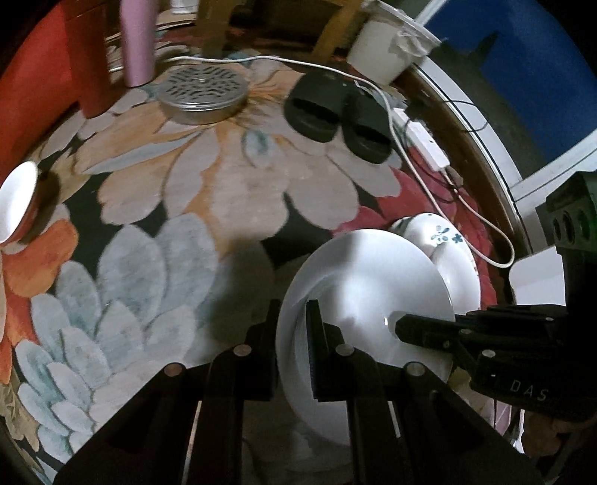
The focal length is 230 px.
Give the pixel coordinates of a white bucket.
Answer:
(384, 44)

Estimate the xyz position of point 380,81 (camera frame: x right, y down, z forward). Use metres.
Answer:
(0.252, -0.508, 0.529)

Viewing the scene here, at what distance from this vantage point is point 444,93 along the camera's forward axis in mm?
486

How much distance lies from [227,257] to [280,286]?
0.203 feet

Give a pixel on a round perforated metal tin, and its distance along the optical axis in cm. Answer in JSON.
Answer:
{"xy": [203, 93], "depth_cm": 24.4}

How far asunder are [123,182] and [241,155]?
15.7cm

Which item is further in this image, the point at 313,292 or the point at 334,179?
the point at 334,179

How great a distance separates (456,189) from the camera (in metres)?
0.448

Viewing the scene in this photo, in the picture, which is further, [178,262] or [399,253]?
[178,262]

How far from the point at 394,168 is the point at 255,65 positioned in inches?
13.99

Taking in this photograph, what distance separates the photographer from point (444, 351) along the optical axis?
0.325 feet

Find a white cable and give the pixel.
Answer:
(410,163)

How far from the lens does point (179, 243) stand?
21.5 centimetres

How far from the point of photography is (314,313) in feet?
0.344

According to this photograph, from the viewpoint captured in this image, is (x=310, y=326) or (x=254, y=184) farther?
(x=254, y=184)

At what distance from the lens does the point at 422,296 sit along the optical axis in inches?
5.05

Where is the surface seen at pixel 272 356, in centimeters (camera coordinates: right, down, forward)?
(-0.9, 4.0, 7.8)

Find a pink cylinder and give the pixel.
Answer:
(137,40)

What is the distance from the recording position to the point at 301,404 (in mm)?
92

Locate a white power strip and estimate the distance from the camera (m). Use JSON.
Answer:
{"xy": [425, 141], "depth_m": 0.434}

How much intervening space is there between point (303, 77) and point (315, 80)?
0.103ft

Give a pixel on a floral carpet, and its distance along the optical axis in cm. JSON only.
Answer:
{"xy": [186, 186], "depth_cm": 23.6}

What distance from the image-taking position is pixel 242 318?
0.705ft
